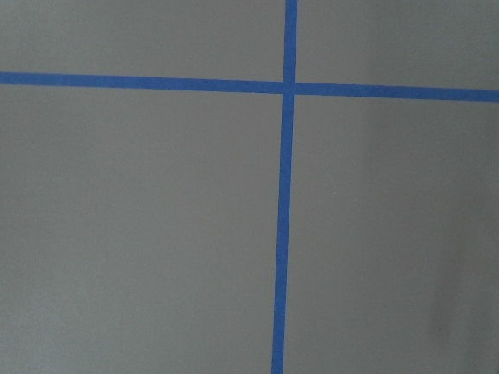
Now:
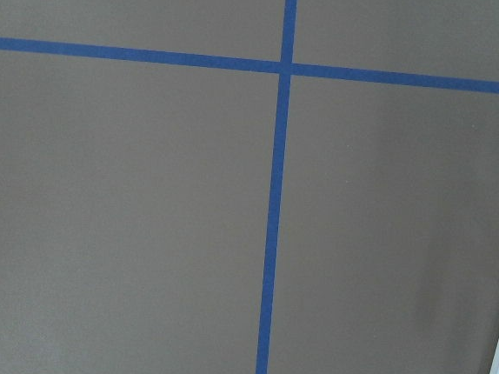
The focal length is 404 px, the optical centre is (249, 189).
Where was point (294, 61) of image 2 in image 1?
[297, 80]
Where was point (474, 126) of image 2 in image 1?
[483, 136]
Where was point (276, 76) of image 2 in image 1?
[279, 96]
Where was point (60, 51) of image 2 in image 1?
[58, 83]
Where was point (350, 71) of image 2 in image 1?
[355, 87]
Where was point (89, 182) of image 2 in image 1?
[95, 214]
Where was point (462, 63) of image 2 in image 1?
[468, 72]
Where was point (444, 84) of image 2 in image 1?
[451, 95]
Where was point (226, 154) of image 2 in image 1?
[232, 178]
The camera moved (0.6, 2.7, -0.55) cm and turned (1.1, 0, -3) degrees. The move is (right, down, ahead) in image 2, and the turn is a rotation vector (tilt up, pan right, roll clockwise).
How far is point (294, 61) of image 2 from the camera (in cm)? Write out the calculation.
In image 1: (297, 80)
Lens distortion: small
Corrected for the turn = (297, 80) rotated by (-1.1, 0, 3) degrees = (302, 91)
Disparity in y = 91 - 61 = 30 px
Pixels from centre = 91 - 189 = -98 px
Depth = (focal length * move down - pixels from centre * move ahead) / disparity = (404 * 2.7 - (-98) * (-0.55)) / 30 = (1090.8 - 53.9) / 30 = 1036.9 / 30 = 34.6 cm
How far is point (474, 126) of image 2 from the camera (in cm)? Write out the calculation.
In image 1: (483, 136)
Lens distortion: small
Corrected for the turn = (483, 136) rotated by (-1.1, 0, 3) degrees = (485, 156)
Disparity in y = 156 - 126 = 30 px
Pixels from centre = 156 - 189 = -33 px
Depth = (focal length * move down - pixels from centre * move ahead) / disparity = (404 * 2.7 - (-33) * (-0.55)) / 30 = (1090.8 - 18.15) / 30 = 1072.65 / 30 = 35.8 cm
